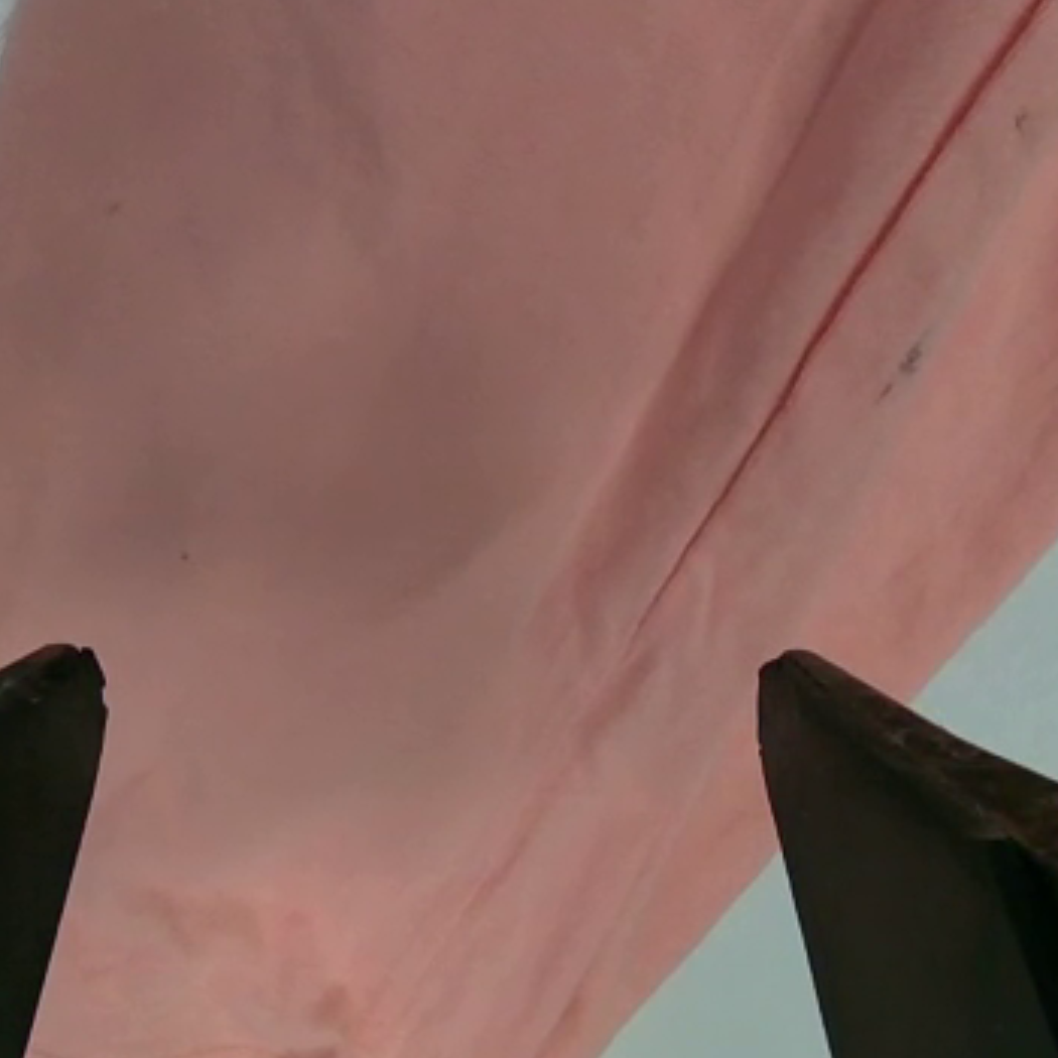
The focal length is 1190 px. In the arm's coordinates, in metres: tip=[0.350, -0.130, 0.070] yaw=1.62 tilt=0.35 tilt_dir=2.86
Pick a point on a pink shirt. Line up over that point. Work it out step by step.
Pink shirt: at (584, 249)
Going straight down, the gripper lands at: (405, 476)
Offset right in the picture ≈ 0.027 m
Offset up in the picture ≈ 0.037 m
Picture right, in the arm's axes = (cos(yaw), sin(yaw)) = (cos(1.62), sin(1.62)) = (-0.049, 0.999)
Picture up, in the arm's axes = (-sin(yaw), cos(yaw)) = (-0.999, -0.049)
Move = offset right × picture right + offset up × picture up = 0.027 × (-0.049, 0.999) + 0.037 × (-0.999, -0.049) = (-0.038, 0.025) m
Goal = tip + move = (0.350, -0.130) + (-0.038, 0.025) = (0.312, -0.105) m
Distance to move = √((-0.038)² + 0.025²) = 0.045 m
Lined up already (within 0.02 m)? 0.045 ≥ 0.02, so no
